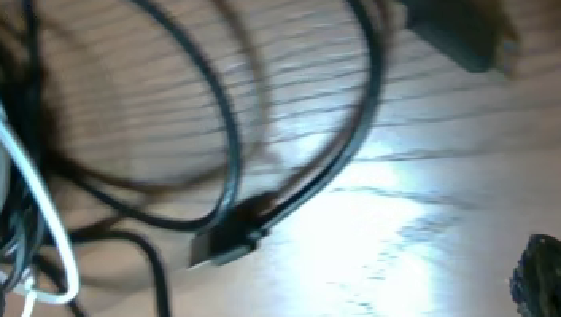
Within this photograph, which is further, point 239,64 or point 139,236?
point 139,236

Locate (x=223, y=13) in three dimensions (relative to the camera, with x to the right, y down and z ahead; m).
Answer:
(-0.018, -0.045, 0.156)

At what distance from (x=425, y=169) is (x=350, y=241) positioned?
0.036 m

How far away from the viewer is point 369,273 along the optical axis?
0.182 meters

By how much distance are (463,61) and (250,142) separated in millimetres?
70

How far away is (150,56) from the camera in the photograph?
16.9 centimetres

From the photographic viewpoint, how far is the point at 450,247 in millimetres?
170

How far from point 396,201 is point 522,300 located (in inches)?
2.78

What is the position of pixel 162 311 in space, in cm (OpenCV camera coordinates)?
(-4.9, 6.2, 21.5)

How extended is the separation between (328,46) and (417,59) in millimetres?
26

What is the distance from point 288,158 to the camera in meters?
0.172

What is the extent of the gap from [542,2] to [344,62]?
0.054 metres

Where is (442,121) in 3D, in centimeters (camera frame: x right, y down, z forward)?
(4.7, -1.1, 15.4)

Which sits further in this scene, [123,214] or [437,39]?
[123,214]

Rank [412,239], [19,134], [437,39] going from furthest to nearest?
[19,134], [412,239], [437,39]

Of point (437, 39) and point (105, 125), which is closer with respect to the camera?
point (437, 39)

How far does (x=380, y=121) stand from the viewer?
15.9 centimetres

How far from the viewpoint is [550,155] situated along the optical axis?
0.151 m

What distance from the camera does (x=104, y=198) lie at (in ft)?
0.652

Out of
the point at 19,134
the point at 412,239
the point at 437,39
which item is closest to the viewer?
the point at 437,39

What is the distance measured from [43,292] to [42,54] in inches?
4.16

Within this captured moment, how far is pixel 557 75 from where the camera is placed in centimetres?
14.2

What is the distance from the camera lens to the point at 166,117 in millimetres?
177
